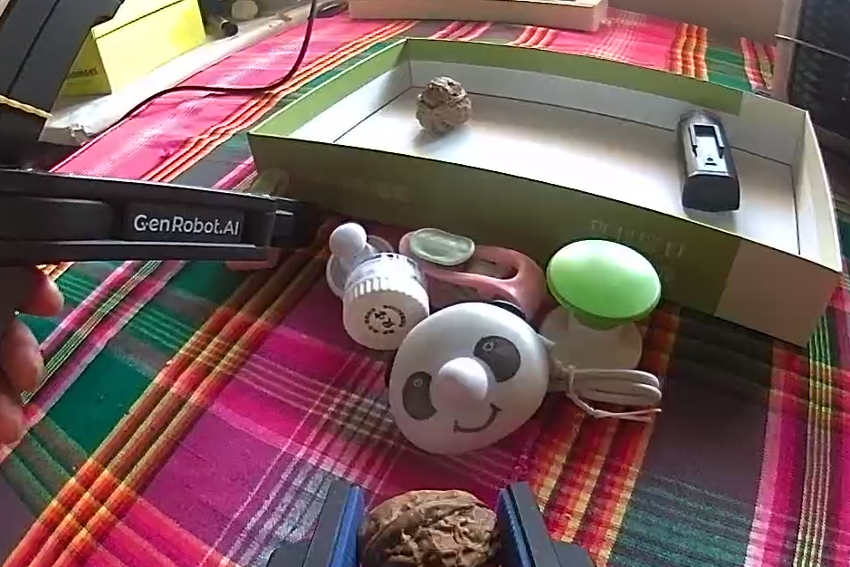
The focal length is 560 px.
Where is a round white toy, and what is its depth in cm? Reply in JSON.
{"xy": [471, 374], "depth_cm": 14.0}
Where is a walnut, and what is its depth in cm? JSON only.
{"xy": [425, 545], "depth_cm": 10.2}
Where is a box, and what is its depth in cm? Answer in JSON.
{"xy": [566, 149], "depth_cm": 25.5}
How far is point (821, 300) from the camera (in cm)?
14.5
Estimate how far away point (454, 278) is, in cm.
17.2
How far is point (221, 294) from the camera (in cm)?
20.9
